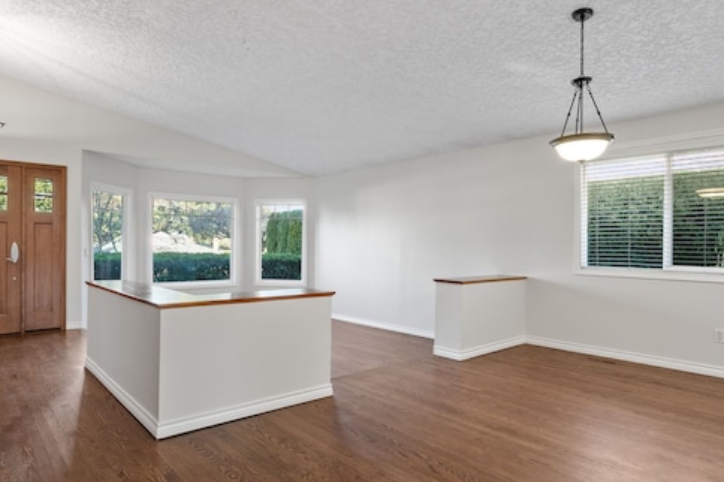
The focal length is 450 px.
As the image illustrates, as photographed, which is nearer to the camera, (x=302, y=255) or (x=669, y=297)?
(x=669, y=297)

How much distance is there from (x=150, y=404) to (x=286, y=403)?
94cm

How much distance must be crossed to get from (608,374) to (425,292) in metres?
2.57

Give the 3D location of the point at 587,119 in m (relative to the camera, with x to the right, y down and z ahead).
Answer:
(2.37, -1.28, 4.91)

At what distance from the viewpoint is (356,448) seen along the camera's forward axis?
267 cm

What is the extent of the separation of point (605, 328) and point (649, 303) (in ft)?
1.70

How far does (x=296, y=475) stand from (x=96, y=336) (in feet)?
8.85

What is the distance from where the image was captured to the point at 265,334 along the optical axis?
10.6 feet

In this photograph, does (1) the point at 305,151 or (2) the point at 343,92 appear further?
(1) the point at 305,151

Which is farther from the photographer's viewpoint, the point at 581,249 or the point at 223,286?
the point at 223,286

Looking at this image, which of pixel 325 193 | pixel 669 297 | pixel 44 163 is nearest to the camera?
pixel 669 297

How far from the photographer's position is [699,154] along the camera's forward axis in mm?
4482

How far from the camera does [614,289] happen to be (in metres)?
4.92

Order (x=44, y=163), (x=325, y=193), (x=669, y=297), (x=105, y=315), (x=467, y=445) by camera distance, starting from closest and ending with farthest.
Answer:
(x=467, y=445), (x=105, y=315), (x=669, y=297), (x=44, y=163), (x=325, y=193)

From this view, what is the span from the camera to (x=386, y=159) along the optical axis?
6.76 metres

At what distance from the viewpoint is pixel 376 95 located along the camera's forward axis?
4799mm

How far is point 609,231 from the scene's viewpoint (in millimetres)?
5050

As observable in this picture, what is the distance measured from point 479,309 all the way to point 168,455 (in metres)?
3.50

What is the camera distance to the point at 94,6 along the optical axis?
3.68 m

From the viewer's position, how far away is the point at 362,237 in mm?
7301

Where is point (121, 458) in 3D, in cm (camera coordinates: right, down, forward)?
(-134, 122, 246)

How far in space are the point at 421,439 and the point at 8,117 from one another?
6115 mm

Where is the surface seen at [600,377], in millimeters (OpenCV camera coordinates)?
(2175, 1255, 4205)
